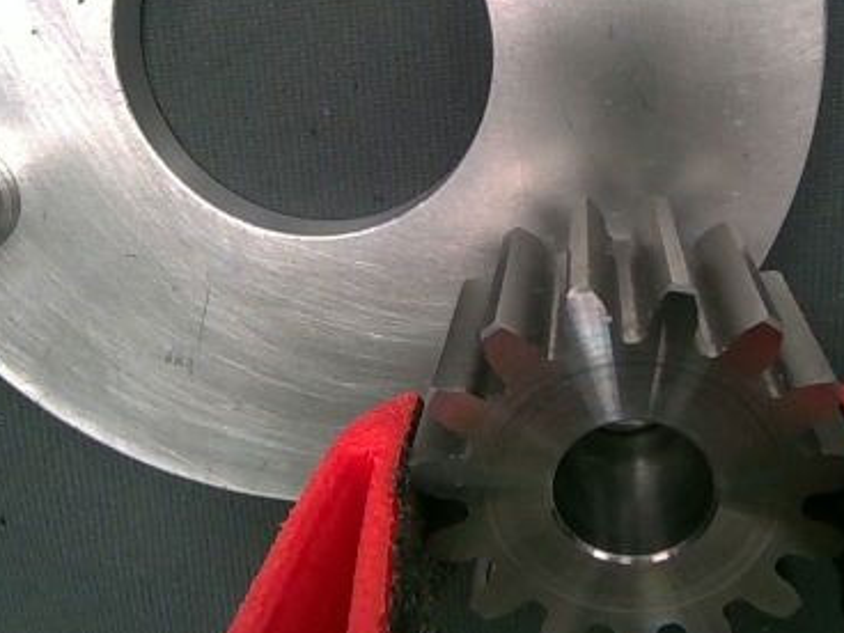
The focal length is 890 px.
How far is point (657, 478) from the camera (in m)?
0.09
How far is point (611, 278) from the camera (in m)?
0.09
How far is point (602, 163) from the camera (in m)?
0.12
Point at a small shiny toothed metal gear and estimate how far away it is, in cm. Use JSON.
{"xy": [627, 448], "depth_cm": 8.8}
